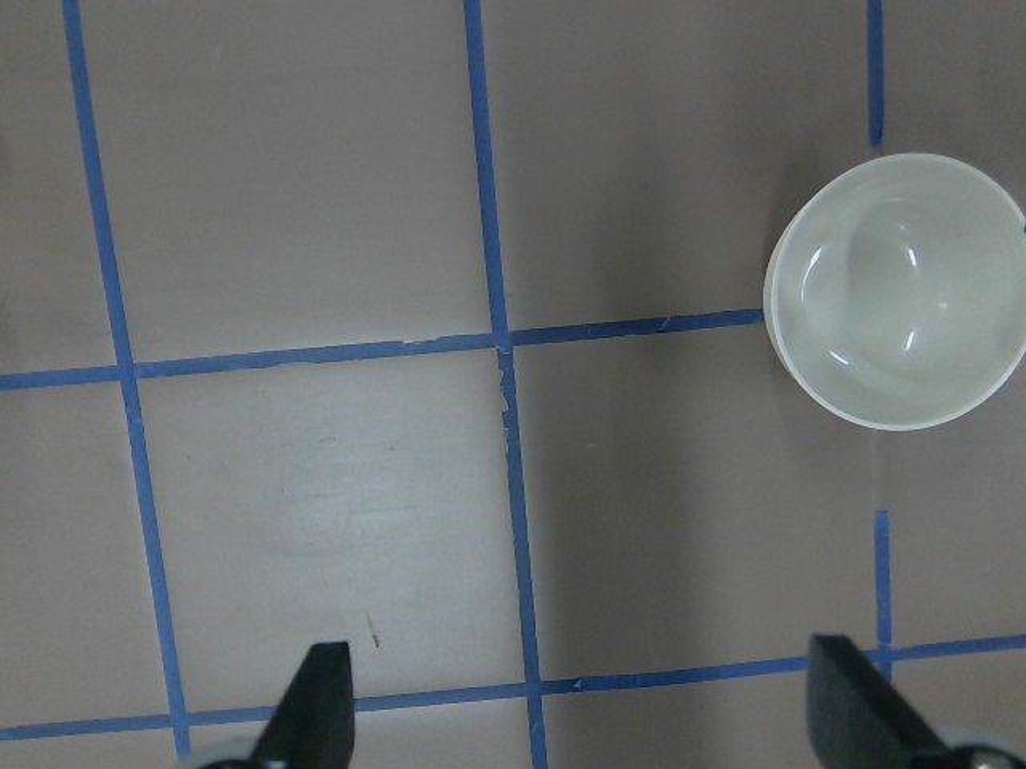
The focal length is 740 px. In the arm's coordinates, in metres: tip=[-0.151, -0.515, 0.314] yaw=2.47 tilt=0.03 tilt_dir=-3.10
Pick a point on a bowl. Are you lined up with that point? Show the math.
Bowl: at (895, 289)
Spot straight below the gripper: (528, 430)
Gap right in the image ~ 0.228 m
Gap up in the image ~ 0.086 m
Image right, in the arm's axes = (cos(yaw), sin(yaw)) = (cos(2.47), sin(2.47)) = (-0.783, 0.622)
Image up, in the arm's axes = (-sin(yaw), cos(yaw)) = (-0.622, -0.783)
Move = gap right * image right + gap up * image up = 0.228 * (-0.783, 0.622) + 0.086 * (-0.622, -0.783) = (-0.232, 0.074) m
New position = tip + move = (-0.151, -0.515) + (-0.232, 0.074) = (-0.383, -0.441) m
Distance to move = sqrt((-0.232)**2 + 0.074**2) = 0.244 m
Lined up (within 0.02 m)? 0.244 >= 0.02, so no
